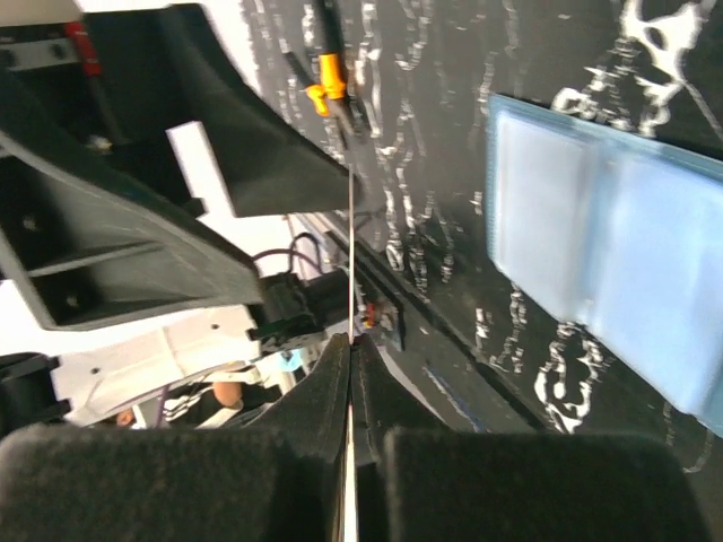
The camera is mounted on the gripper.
Of point (x=574, y=342) and point (x=271, y=158), the one farther from the camera is point (x=574, y=342).
In this image, the depth of point (x=163, y=207) is roughly 6.0 inches.
The distance from the camera to point (x=240, y=360) is 20.4 inches.
Between point (x=436, y=139) and point (x=271, y=158), the distance is 5.5 inches.
Point (x=377, y=410) lies at a distance from point (x=546, y=364) of about 9.9 inches.
Seen from the camera, point (x=546, y=364) lies at a depth of 12.0 inches.
